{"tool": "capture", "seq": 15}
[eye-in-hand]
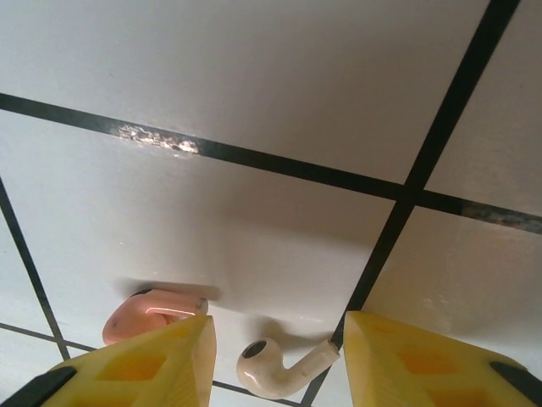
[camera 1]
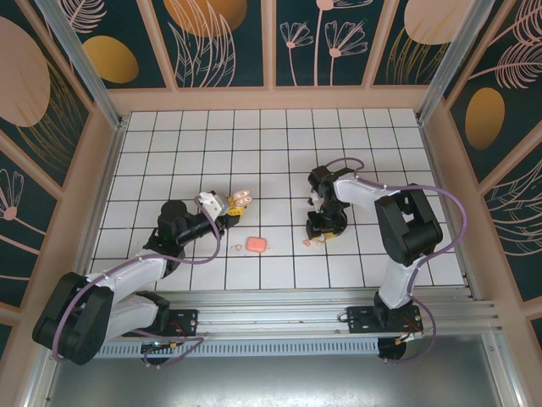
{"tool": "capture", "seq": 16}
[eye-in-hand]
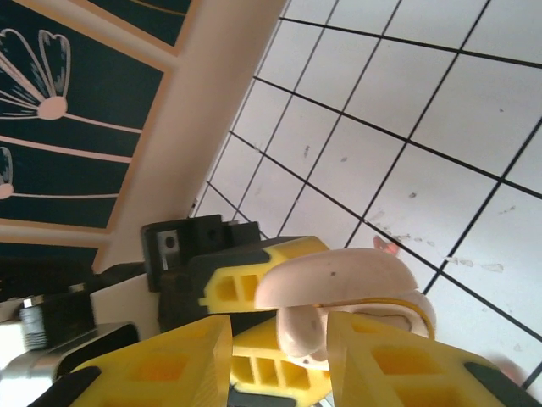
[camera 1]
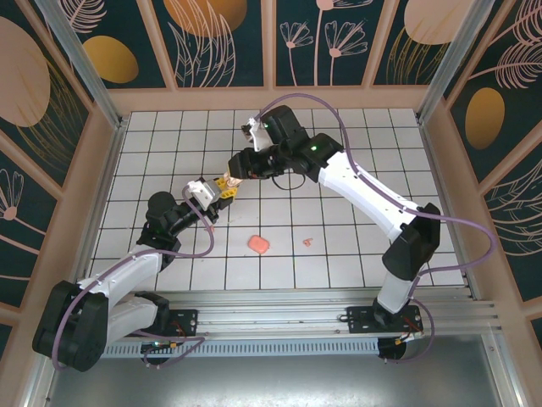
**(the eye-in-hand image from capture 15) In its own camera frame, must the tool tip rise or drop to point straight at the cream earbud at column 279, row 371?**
The gripper, to aim squarely at the cream earbud at column 279, row 371, must move in the image down.

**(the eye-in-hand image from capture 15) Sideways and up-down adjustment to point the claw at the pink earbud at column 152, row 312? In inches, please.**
In the wrist camera view, aligning the jaws with the pink earbud at column 152, row 312 takes a move of 1.4 inches to the left and 0.0 inches up.

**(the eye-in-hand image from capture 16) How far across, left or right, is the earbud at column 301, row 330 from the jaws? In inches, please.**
The left/right displacement of the earbud at column 301, row 330 relative to the tool tip is 0.3 inches to the right.

